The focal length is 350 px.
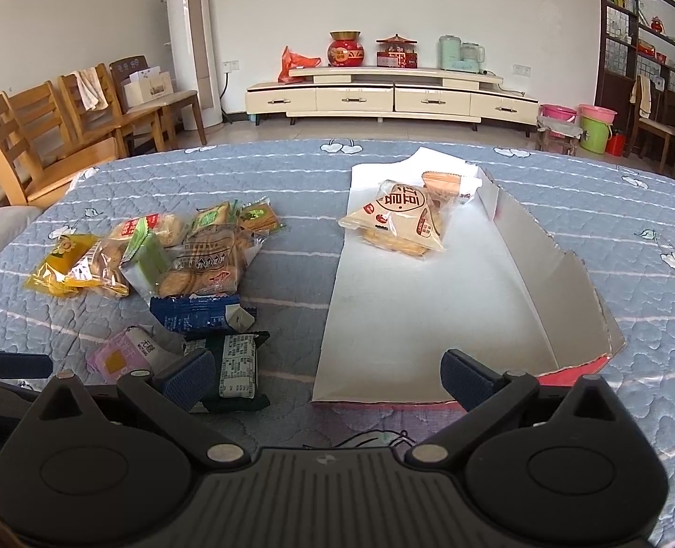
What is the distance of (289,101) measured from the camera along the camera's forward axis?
2.54 meters

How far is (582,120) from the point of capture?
2.00 m

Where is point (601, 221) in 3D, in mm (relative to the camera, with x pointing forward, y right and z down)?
(326, 306, -62)

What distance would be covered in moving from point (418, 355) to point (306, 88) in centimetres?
268.5

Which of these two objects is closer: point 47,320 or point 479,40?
point 47,320

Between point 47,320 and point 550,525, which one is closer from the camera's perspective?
point 550,525

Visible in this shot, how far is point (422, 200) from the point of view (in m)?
0.32

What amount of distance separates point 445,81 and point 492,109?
39.5 cm

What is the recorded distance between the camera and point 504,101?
2.13m

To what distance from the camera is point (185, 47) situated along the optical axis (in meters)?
2.40

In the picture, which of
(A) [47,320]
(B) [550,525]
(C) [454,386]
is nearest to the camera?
(B) [550,525]

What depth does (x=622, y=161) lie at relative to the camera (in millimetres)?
1948

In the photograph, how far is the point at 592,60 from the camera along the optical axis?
1839mm

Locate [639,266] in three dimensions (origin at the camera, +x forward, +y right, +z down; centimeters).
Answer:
(25.9, 30.1, -0.8)

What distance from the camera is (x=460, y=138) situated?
7.159 ft

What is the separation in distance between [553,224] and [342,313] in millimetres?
244

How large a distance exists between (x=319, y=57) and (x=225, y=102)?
3.234ft
